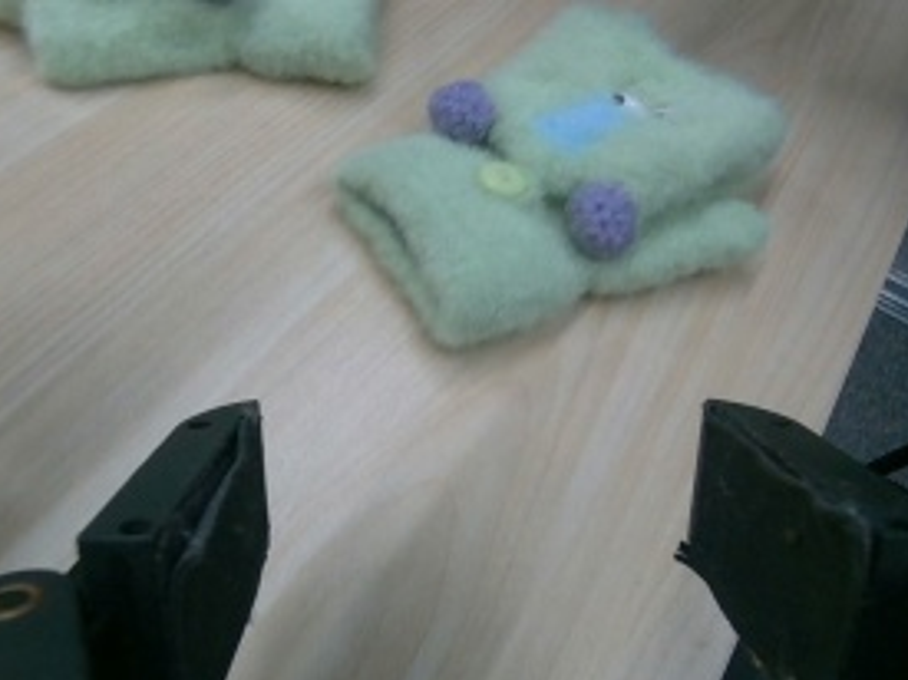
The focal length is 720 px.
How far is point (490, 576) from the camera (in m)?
0.136
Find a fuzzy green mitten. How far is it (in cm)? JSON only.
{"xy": [562, 199], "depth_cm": 16.3}
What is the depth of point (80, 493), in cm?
13.2
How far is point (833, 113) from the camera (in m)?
0.229
